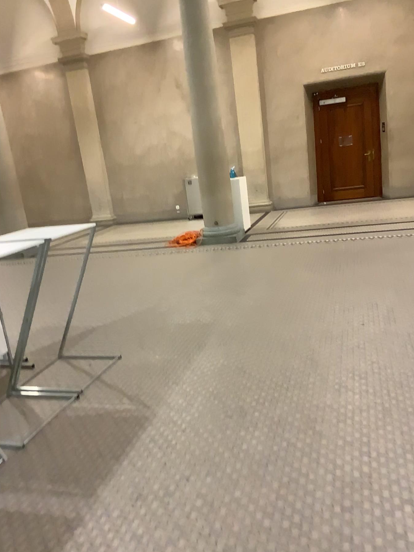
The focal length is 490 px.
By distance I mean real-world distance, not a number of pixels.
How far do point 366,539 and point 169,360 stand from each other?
82.0 inches

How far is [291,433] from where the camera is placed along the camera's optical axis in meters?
2.58

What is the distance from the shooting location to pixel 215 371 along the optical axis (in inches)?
134

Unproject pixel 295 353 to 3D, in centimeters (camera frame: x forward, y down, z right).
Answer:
(356, 57, 64)

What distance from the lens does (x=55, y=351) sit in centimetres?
418

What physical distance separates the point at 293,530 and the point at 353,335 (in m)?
2.04

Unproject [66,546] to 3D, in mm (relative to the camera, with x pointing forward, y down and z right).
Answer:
(1981, 1097, -569)

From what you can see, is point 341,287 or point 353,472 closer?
point 353,472

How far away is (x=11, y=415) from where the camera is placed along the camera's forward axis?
3173 millimetres

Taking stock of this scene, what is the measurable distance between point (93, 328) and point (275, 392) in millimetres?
2199

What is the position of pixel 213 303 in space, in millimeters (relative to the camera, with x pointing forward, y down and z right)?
(4895, 276, 63)

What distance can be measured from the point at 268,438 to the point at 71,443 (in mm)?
1100

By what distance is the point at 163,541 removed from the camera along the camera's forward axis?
1961mm

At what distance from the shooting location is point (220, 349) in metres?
3.81

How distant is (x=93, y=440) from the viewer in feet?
8.98

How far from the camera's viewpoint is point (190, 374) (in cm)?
342

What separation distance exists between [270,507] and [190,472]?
455mm

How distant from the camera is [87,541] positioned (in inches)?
78.7

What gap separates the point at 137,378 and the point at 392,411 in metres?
1.68
